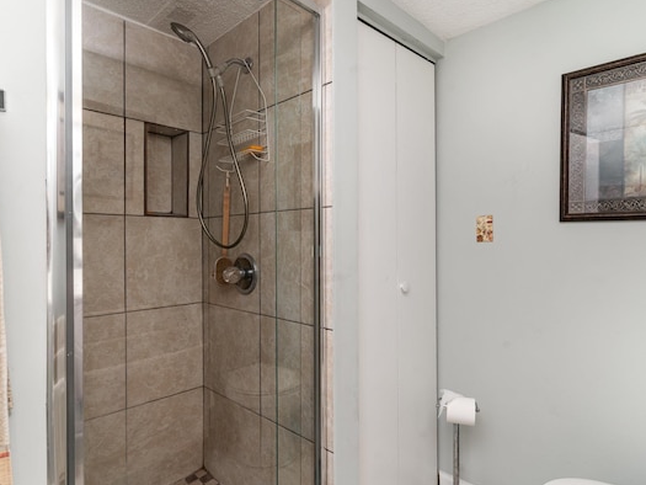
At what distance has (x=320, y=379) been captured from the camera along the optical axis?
1.35 m

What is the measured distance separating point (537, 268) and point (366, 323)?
775mm

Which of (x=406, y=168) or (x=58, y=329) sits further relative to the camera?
(x=406, y=168)

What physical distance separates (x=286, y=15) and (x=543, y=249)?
1365 millimetres

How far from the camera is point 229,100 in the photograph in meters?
1.26

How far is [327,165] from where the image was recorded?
133 centimetres

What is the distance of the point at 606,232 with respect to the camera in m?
1.37

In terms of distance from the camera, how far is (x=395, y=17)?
1.52 meters

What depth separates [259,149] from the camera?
128 cm

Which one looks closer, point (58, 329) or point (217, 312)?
point (58, 329)

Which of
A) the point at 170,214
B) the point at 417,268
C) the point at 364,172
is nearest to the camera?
the point at 170,214

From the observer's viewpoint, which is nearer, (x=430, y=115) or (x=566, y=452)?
(x=566, y=452)

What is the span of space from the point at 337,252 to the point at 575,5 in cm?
137

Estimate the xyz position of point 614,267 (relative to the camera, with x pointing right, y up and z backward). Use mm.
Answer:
(1100, -94, -1358)

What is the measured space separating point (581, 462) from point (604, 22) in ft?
5.61

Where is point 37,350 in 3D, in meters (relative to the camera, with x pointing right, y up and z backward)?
(-0.63, -0.24, -0.84)

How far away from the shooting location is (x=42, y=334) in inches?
33.4

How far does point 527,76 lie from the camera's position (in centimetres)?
156

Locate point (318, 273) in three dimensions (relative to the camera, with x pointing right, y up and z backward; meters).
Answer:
(-0.02, -0.11, -1.36)

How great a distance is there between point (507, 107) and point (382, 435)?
152cm

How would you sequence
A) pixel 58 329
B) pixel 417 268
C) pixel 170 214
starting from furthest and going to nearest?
pixel 417 268
pixel 170 214
pixel 58 329

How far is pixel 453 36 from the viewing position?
177 centimetres

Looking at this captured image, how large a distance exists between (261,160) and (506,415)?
5.00 ft
